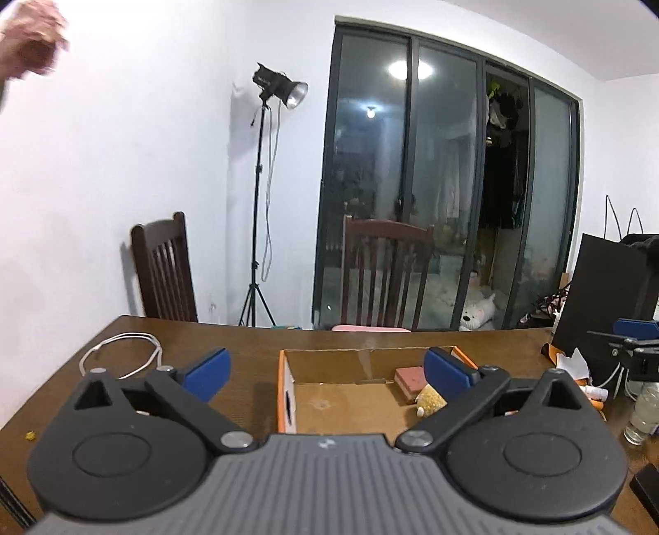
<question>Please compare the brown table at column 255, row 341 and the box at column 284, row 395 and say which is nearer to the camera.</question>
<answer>the box</answer>
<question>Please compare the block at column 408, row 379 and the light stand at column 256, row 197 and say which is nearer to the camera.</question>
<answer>the block</answer>
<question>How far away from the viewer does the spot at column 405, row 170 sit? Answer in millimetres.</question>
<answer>2000 millimetres</answer>
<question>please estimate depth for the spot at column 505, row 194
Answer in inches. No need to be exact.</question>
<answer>95 inches</answer>
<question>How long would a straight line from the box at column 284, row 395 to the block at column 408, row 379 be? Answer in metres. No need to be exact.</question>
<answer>0.22 metres</answer>
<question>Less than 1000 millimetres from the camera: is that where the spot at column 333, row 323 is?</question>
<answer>no</answer>
